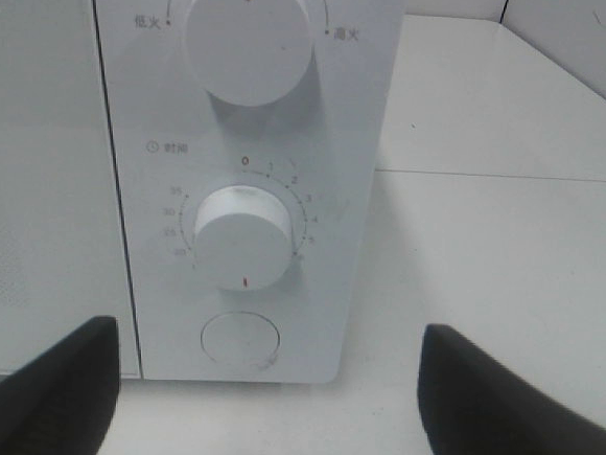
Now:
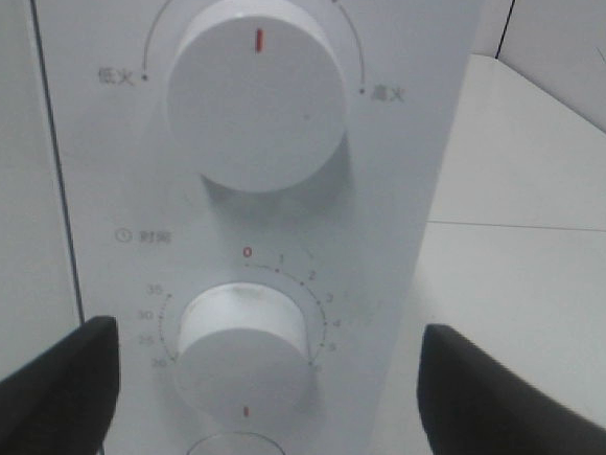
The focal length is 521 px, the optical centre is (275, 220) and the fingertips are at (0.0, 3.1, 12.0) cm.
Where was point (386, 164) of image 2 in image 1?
[347, 91]
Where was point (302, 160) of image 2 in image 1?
[281, 83]
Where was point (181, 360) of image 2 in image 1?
[196, 240]
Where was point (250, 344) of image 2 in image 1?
[247, 227]
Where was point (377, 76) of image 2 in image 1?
[338, 21]
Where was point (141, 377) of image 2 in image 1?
[166, 263]
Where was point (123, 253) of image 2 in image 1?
[152, 161]
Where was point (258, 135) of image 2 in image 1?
[249, 63]
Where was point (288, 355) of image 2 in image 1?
[275, 235]
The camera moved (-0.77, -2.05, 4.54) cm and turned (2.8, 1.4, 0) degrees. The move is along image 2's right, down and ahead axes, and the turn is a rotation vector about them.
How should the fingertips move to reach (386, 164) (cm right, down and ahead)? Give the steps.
In image 1: (347, 91)
Lens distortion: small
Corrected for the turn = (347, 91) rotated by (-2.8, -1.4, 0) degrees = (333, 118)
Disparity in x = 333 - 386 = -53 px
Pixels from centre = 333 - 275 = 58 px
Depth = (focal length · move right - pixels from centre · move ahead) / disparity = (521 · (-0.77) - 58 · 4.54) / (-53) = (-401.17 - 263.32) / (-53) = -664.49 / (-53) = 12.5 cm
Right of the camera = (x - centre x) · depth / focal length = (386 - 275) · 12.5 / 521 = 2.7 cm
Down from the camera = (y - centre y) · depth / focal length = (164 - 220) · 12.5 / 521 = -1.3 cm
Offset = (right, down, depth) - fingertips = (2.7, -1.3, 12.5) - (0.0, 3.1, 12.0) = (2.7, -4.4, 0.5) cm
Would the fingertips close on that exact spot? no
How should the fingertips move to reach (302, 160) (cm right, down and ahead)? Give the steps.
In image 1: (281, 83)
Lens distortion: small
Corrected for the turn = (281, 83) rotated by (-2.8, -1.4, 0) degrees = (268, 110)
Disparity in y = 110 - 160 = -50 px
Pixels from centre = 110 - 220 = -110 px
Depth = (focal length · move down - pixels from centre · move ahead) / disparity = (521 · (-2.05) - (-110) · 4.54) / (-50) = (-1068.05 - (-499.4)) / (-50) = -568.65 / (-50) = 11.4 cm
Right of the camera = (x - centre x) · depth / focal length = (302 - 275) · 11.4 / 521 = 0.6 cm
Down from the camera = (y - centre y) · depth / focal length = (160 - 220) · 11.4 / 521 = -1.3 cm
Offset = (right, down, depth) - fingertips = (0.6, -1.3, 11.4) - (0.0, 3.1, 12.0) = (0.6, -4.4, -0.6) cm
Would the fingertips close on that exact spot? no
